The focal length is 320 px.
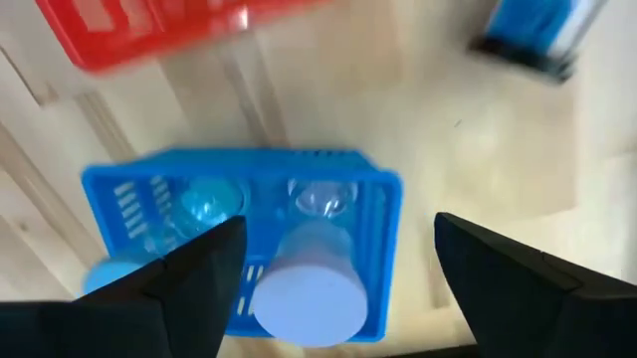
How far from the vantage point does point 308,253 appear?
0.132 metres

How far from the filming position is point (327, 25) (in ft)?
0.560

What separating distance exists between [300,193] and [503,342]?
14.2 centimetres

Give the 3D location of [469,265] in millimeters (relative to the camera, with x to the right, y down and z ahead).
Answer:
(41, 24, 87)

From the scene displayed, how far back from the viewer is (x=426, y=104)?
0.186 meters

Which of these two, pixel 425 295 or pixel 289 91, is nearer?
pixel 289 91

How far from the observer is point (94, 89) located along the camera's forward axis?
195 mm

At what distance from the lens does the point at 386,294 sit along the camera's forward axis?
179 mm

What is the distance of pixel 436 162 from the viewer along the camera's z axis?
0.201m

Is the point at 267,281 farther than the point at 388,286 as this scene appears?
No

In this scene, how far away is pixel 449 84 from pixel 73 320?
187 millimetres

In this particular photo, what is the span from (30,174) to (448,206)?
0.953 ft

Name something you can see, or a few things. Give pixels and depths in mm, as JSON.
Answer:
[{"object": "lavender roll", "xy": [306, 292], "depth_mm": 126}, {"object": "blue tray", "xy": [149, 170], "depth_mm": 152}]

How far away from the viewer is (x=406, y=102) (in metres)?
0.186

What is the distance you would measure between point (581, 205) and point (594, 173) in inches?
0.90

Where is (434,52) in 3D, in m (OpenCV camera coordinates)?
(0.063, -0.066, 0.173)

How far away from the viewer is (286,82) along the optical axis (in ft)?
0.608

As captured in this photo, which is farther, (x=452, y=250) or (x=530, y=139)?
(x=530, y=139)
